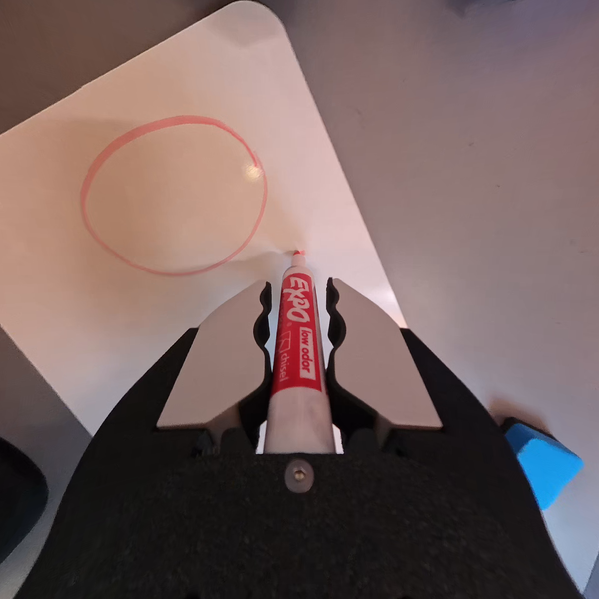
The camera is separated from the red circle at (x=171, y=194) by 14.7 cm.
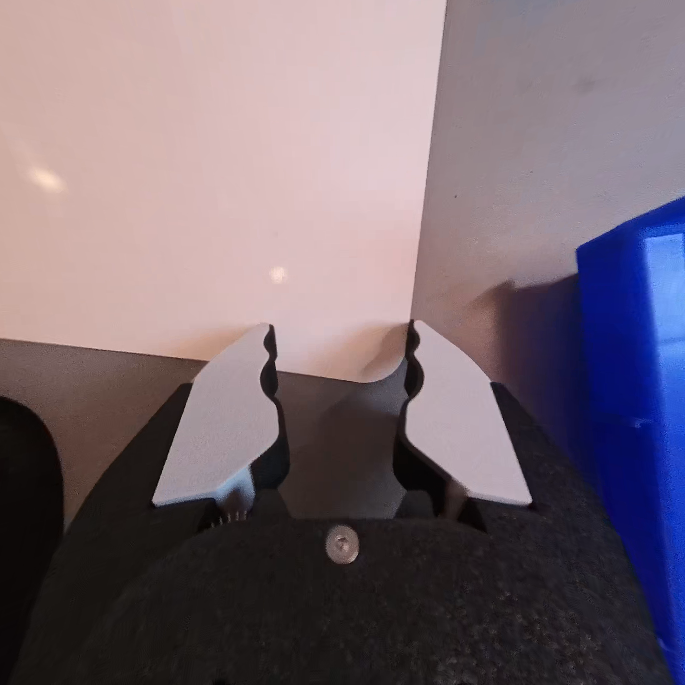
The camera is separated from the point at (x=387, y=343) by 14.7 cm.
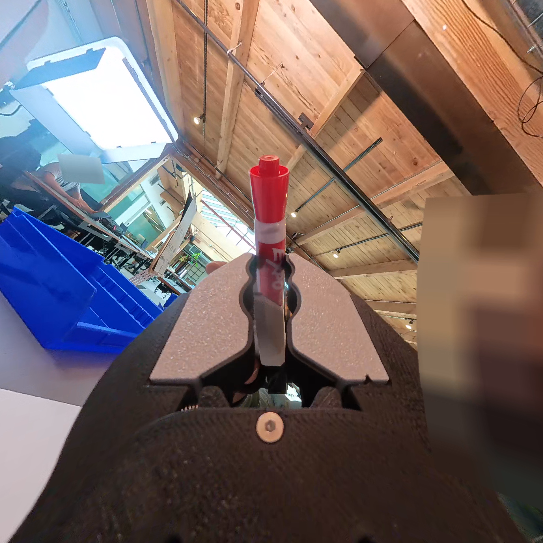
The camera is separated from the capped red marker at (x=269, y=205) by 10.7 cm.
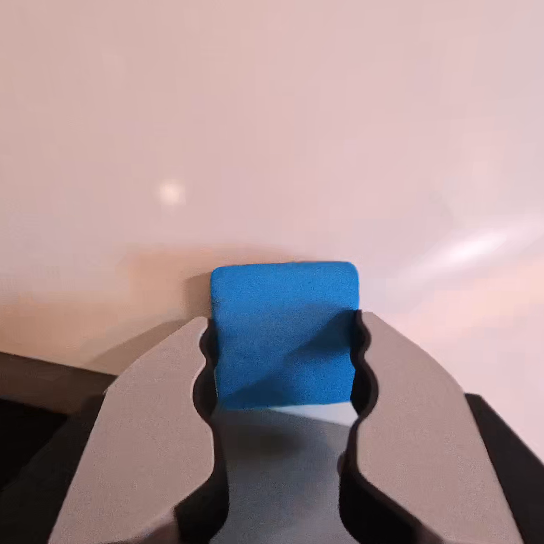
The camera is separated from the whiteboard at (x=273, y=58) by 15.8 cm.
